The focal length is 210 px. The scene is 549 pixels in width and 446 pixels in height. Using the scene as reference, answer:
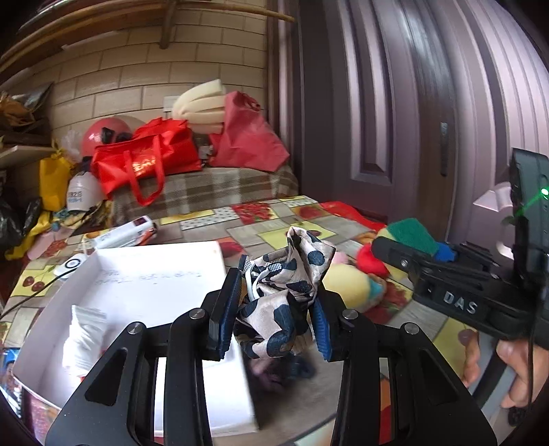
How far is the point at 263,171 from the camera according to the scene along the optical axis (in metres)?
0.776

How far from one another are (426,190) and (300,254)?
0.548m

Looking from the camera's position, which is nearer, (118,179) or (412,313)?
(412,313)

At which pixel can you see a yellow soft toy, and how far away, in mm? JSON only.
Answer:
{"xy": [350, 286], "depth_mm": 199}

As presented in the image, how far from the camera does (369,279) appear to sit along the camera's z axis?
210 millimetres

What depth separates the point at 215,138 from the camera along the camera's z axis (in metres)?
0.821

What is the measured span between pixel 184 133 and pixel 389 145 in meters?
0.754

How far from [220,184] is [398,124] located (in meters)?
0.688

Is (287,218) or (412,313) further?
(287,218)

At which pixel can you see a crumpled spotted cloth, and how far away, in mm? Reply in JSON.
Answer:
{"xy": [285, 285], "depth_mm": 97}

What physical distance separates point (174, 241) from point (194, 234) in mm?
54

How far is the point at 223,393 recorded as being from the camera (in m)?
0.132

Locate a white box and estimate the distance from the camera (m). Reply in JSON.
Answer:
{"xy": [144, 274], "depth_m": 0.303}

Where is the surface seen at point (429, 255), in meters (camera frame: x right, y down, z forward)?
(0.106, 0.020, 0.112)

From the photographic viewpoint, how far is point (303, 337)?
0.093m

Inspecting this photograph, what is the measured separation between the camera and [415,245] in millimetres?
143

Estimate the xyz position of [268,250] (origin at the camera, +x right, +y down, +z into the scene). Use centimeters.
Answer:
(-0.6, 4.9, 41.1)

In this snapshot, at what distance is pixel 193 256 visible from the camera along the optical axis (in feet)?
1.124

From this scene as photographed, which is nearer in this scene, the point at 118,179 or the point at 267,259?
the point at 267,259

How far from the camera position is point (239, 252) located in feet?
1.321
